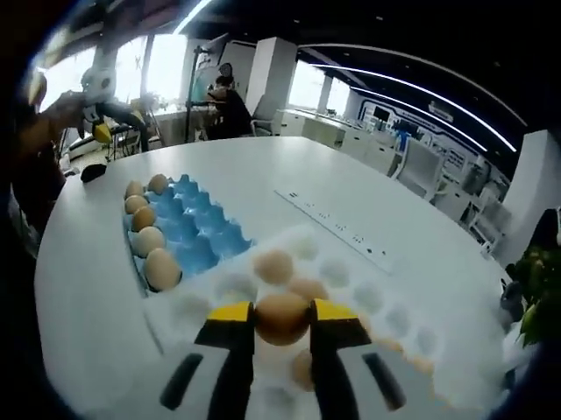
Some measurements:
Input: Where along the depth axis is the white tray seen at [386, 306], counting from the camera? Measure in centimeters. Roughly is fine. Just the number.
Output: 17
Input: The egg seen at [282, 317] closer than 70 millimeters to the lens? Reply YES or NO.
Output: NO.
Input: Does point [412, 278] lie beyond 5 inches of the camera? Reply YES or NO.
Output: YES.
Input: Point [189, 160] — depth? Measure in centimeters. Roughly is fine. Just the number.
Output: 47
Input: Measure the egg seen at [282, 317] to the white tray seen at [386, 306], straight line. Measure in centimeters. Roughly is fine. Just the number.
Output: 15
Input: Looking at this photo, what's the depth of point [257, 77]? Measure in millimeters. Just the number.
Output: 3323
